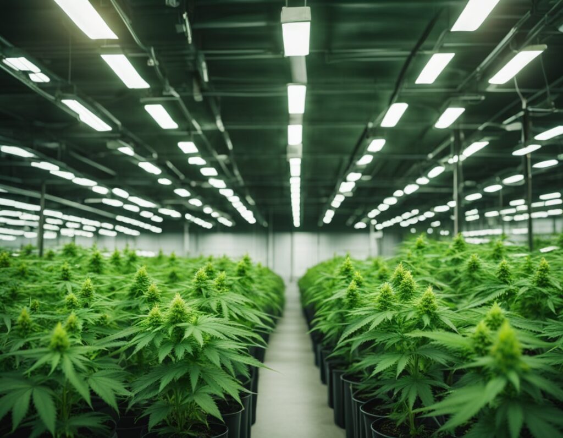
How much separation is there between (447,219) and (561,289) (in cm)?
2541

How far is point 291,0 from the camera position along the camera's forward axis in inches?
182

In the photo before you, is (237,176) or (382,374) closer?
(382,374)

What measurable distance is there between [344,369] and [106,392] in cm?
255

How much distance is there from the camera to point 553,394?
1221 millimetres

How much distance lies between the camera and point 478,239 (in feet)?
39.5

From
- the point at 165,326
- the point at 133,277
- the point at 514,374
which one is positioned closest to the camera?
the point at 514,374

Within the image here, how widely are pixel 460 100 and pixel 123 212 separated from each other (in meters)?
21.6

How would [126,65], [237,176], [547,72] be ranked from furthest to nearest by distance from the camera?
[237,176] > [547,72] > [126,65]

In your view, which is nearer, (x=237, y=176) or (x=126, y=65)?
(x=126, y=65)

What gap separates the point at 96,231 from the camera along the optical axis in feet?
86.6

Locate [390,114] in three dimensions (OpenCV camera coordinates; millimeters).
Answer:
(1487, -1434, 5555)

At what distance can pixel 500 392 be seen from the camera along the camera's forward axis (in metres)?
1.32

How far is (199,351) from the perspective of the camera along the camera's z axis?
183 cm

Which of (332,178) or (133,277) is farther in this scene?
(332,178)

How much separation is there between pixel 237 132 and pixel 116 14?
21.2ft

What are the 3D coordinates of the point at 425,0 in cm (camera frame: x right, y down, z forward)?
(176, -267, 495)

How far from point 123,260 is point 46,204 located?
60.7ft

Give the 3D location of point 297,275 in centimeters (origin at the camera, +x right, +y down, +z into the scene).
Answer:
(100, 360, 2592)

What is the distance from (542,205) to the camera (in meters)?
17.1

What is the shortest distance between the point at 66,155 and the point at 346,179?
29.8 ft

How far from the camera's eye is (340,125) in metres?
8.68

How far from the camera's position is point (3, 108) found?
8758mm
